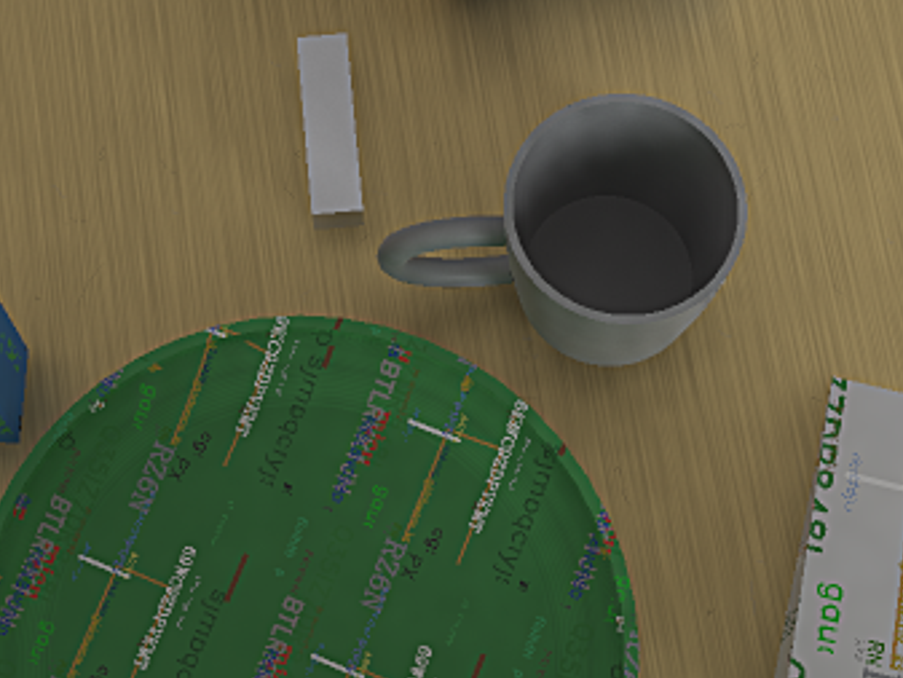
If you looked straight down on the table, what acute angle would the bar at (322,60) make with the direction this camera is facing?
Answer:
about 8 degrees
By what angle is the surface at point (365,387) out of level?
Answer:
about 24 degrees
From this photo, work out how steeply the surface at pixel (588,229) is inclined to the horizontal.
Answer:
about 0 degrees
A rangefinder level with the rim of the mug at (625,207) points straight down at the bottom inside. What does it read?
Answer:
about 78 mm
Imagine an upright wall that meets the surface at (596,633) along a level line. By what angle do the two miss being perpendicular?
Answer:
about 32 degrees
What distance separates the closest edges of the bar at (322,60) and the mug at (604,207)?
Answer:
about 26 mm
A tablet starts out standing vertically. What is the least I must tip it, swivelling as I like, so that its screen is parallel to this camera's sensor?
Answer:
about 76 degrees
